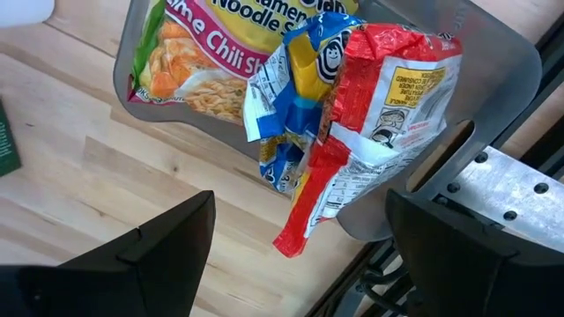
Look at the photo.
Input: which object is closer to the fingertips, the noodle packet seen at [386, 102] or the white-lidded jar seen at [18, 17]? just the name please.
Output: noodle packet
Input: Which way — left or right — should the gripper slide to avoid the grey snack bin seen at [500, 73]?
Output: left
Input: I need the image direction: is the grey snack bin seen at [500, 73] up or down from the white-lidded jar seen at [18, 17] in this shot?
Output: down
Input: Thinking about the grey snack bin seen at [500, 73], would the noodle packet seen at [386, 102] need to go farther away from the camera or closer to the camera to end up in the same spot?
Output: farther
